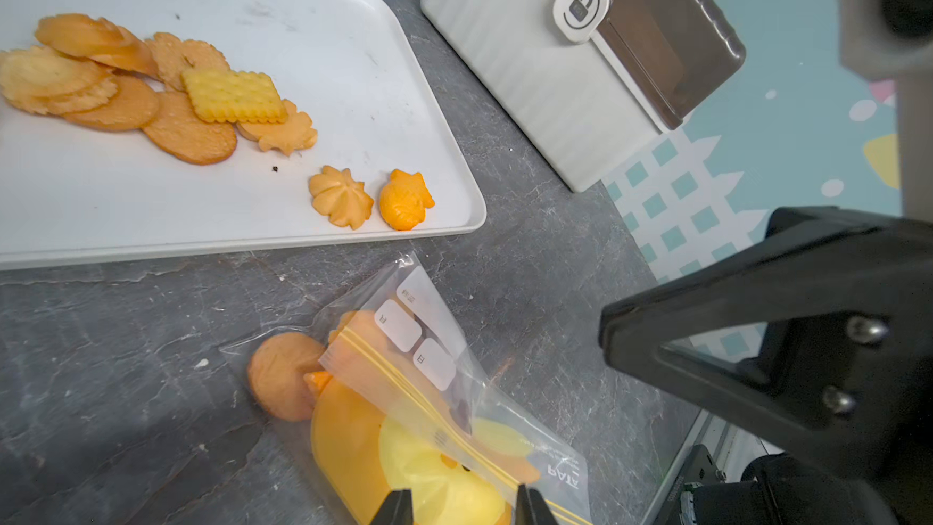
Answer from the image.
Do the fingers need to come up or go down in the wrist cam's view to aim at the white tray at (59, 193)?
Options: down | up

up

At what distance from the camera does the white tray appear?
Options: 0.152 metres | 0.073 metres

0.152 metres

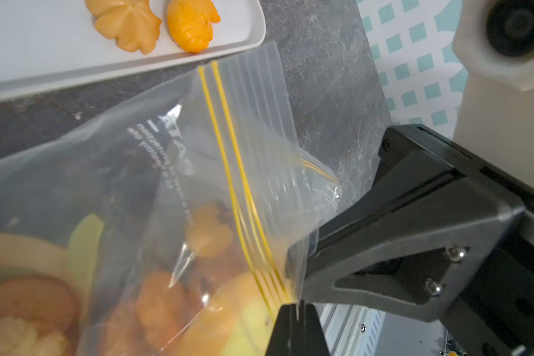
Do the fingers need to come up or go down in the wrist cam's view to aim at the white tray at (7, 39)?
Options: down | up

up

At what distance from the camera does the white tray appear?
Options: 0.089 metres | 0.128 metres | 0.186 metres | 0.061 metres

0.128 metres

